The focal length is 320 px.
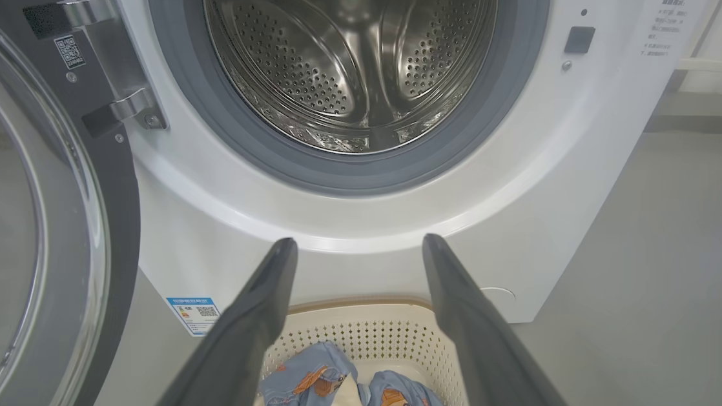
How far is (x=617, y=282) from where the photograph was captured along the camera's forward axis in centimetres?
62.1

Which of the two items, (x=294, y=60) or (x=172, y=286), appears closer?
(x=172, y=286)

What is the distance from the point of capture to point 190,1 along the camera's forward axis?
9.64 inches

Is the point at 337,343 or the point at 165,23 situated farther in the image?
the point at 337,343

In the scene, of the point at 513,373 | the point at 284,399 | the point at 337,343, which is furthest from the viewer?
the point at 337,343

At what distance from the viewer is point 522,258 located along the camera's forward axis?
0.430m

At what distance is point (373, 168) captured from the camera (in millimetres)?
369

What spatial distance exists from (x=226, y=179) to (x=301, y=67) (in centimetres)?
31.0

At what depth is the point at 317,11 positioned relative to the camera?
0.538 metres

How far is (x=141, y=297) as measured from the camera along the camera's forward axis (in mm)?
618

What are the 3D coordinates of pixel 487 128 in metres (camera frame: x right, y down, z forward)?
(0.131, -0.076, 0.323)

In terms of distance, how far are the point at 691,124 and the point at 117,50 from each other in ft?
5.668

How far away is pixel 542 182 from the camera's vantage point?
0.347 metres

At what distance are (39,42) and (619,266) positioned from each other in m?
0.909

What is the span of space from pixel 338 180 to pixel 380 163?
5.2cm

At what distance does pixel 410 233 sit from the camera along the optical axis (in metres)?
0.413

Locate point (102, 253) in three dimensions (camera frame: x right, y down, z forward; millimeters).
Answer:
(-200, 39, 246)

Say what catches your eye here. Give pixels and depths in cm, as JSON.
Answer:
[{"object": "metal hinge", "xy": [104, 34], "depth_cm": 23.4}, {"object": "washing machine door", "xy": [110, 235], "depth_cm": 25.2}, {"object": "shiny perforated steel drum", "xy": [355, 60], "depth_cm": 59.7}]
